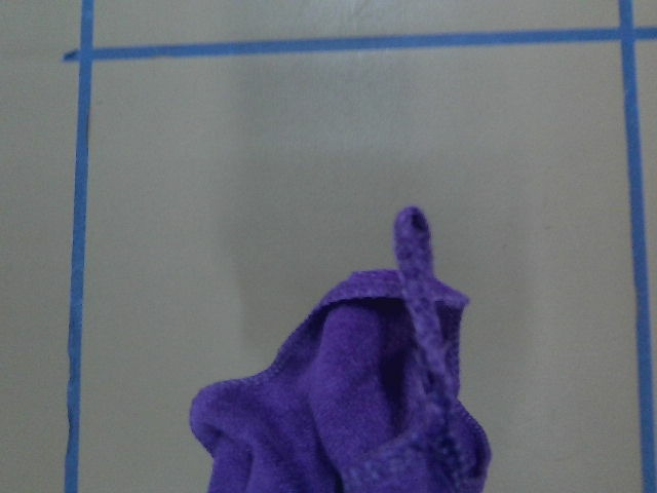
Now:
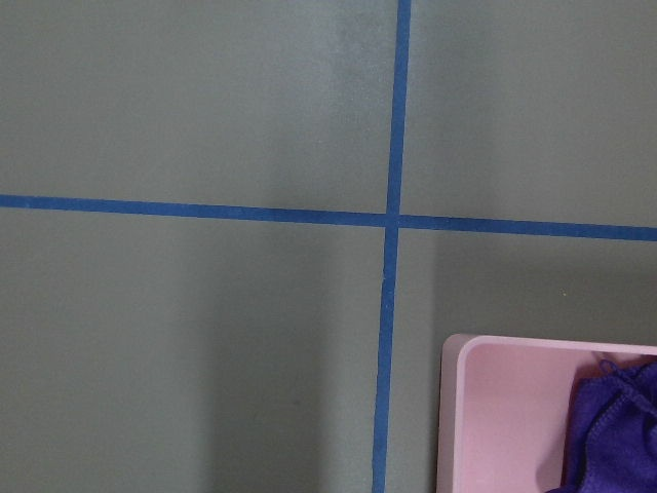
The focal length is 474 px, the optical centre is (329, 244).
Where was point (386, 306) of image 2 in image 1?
[631, 121]
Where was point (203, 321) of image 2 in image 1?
[439, 154]
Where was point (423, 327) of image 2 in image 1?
out of view
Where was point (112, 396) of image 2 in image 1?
[348, 240]
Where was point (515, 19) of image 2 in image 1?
out of view
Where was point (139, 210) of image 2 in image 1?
[355, 46]
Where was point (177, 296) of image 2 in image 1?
[407, 131]
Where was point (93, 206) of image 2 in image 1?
[306, 47]
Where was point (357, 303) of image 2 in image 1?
[600, 121]
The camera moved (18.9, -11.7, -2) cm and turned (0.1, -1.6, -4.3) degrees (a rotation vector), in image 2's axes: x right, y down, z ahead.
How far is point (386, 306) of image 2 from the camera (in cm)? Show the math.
Same point in image 1: (631, 121)
Lens distortion: small
Corrected for the turn = (631, 121) rotated by (-0.1, 1.6, 4.3) degrees = (658, 143)
Shift in x = 658 − 386 = 272 px
Pixels from centre = 658 − 329 = 329 px
Depth = (focal length × move right − pixels from centre × move ahead) ÷ shift = (474 × 18.9 − 329 × (-2)) ÷ 272 = (8958.6 − (-658)) ÷ 272 = 9616.6 ÷ 272 = 35.4 cm
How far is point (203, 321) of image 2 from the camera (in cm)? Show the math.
Same point in image 1: (439, 154)
Lens distortion: small
Corrected for the turn = (439, 154) rotated by (-0.1, 1.6, 4.3) degrees = (459, 163)
Shift in x = 459 − 203 = 256 px
Pixels from centre = 459 − 329 = 130 px
Depth = (focal length × move right − pixels from centre × move ahead) ÷ shift = (474 × 18.9 − 130 × (-2)) ÷ 256 = (8958.6 − (-260)) ÷ 256 = 9218.6 ÷ 256 = 36.0 cm
